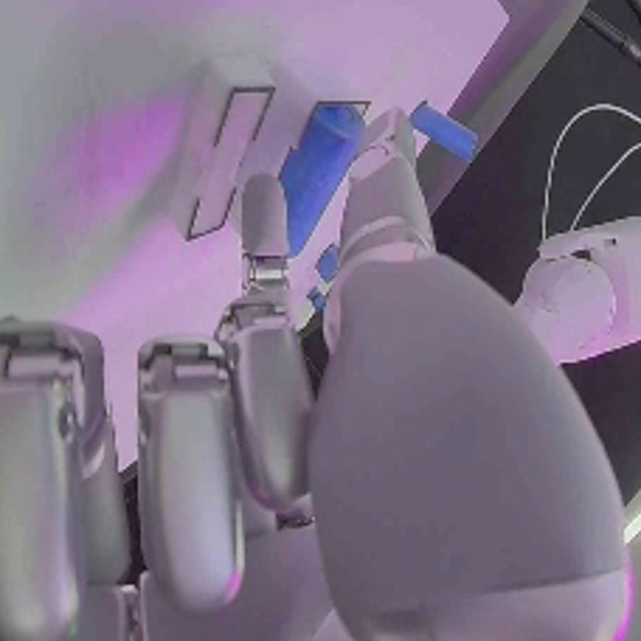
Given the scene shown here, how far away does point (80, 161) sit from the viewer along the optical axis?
3.49 inches

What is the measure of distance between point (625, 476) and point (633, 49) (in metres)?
1.02

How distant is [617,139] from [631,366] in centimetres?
58.4

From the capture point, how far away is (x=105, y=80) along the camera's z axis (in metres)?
0.08

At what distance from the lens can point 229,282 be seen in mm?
223

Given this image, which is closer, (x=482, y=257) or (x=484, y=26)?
(x=484, y=26)

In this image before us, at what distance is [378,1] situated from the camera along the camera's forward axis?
0.13 meters

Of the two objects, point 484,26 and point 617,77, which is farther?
point 617,77

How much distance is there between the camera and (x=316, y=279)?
13.50 inches

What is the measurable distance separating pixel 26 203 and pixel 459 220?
809mm

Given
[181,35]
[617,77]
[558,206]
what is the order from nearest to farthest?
[181,35]
[617,77]
[558,206]

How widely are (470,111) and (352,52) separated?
0.32 m

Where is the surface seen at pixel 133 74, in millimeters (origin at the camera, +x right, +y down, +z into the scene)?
(-49, -50, 83)

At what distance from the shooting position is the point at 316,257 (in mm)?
300

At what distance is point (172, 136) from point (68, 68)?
43 mm

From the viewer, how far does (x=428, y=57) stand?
0.666ft

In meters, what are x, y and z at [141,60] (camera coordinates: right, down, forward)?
(-0.046, -0.053, 0.083)

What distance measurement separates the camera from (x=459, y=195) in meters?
0.76

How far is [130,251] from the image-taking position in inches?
5.25

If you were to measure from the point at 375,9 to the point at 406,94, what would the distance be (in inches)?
3.39

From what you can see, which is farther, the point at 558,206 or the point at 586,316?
the point at 558,206

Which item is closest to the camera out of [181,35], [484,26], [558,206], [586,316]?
[181,35]

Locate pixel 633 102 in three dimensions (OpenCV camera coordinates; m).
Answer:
(0.577, -0.318, 0.507)
